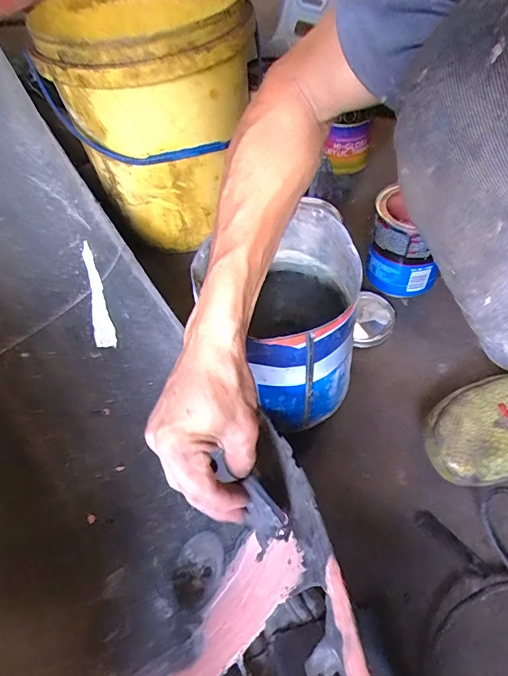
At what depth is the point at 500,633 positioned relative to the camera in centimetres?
38.0

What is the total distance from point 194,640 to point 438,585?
0.765 feet

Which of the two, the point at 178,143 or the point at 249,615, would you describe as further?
the point at 178,143

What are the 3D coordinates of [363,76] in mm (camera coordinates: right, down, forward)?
(71, -168, 281)

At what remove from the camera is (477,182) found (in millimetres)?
188

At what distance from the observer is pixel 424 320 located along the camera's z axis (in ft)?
1.928

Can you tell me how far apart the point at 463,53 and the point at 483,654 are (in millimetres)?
448

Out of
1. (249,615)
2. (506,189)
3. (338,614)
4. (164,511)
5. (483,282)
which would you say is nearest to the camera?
(506,189)

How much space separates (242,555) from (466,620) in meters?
0.222

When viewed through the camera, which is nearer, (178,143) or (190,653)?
(190,653)

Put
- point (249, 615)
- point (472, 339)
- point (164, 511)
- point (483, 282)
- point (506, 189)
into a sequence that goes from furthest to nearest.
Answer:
point (472, 339)
point (164, 511)
point (249, 615)
point (483, 282)
point (506, 189)

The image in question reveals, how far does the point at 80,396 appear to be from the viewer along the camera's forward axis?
0.547m

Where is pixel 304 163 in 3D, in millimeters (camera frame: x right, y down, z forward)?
(39, -135, 338)

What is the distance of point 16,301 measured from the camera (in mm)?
580

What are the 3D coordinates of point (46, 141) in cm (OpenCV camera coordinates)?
(-27.6, -26.1, 58.0)

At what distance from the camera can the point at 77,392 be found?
549 mm

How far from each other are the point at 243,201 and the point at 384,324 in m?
0.339

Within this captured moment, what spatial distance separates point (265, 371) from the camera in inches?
15.79

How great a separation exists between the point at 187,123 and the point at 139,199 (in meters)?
0.136

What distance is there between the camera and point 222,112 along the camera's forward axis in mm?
569

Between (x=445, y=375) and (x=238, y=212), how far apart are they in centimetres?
35.5

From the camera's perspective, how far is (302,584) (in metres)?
0.266

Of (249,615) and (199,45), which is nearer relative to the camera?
(249,615)
